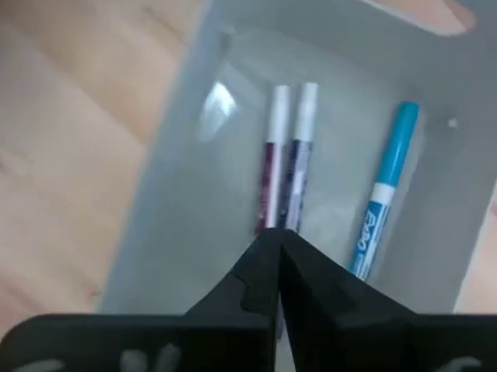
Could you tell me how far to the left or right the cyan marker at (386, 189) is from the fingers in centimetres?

Right by 6.6 cm.

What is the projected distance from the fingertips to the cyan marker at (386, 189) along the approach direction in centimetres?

8.1 cm.

